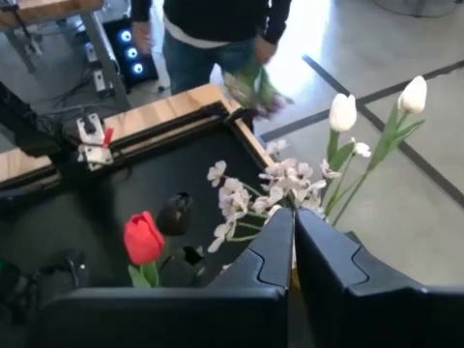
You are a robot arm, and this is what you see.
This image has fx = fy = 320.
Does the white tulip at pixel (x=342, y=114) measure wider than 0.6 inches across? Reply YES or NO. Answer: YES
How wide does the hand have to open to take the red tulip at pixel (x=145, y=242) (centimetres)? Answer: 2.9
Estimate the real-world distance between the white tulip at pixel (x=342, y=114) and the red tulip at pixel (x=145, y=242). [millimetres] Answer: 262
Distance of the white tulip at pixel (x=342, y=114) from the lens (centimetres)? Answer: 38.5
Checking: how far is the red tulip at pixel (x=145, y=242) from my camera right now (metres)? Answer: 0.271
